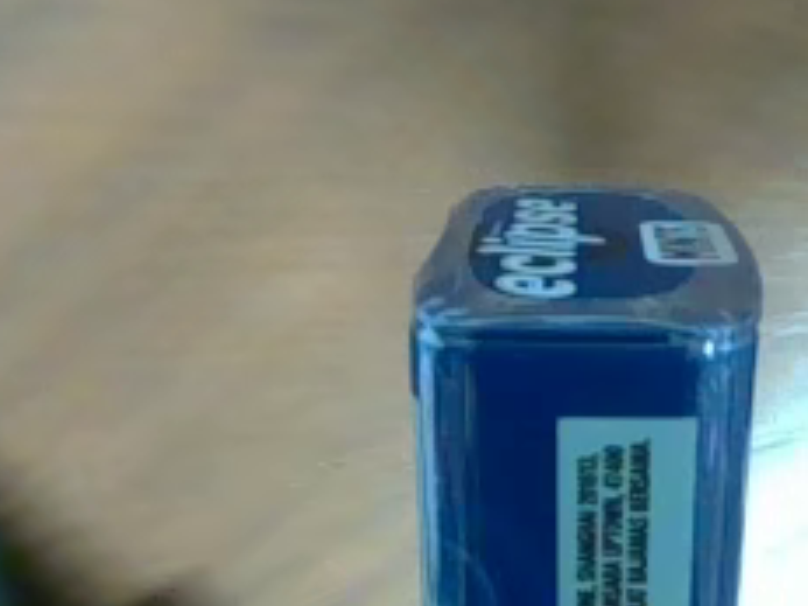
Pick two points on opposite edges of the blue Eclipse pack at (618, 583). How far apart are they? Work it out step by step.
Actual size ≈ 1.9 cm
Edges: (424, 583), (736, 583)
Size in pixels = 736 - 424 = 312 px
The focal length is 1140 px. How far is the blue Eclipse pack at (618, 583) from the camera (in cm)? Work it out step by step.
Distance = focal length × actual size / size in pixels = 1140 × 1.9 / 312 = 6.9 cm
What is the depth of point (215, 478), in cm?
16.5
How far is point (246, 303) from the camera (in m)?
0.15
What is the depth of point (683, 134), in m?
0.13
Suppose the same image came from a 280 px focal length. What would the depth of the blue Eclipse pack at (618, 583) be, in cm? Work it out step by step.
Distance = focal length × actual size / size in pixels = 280 × 1.9 / 312 = 1.7 cm
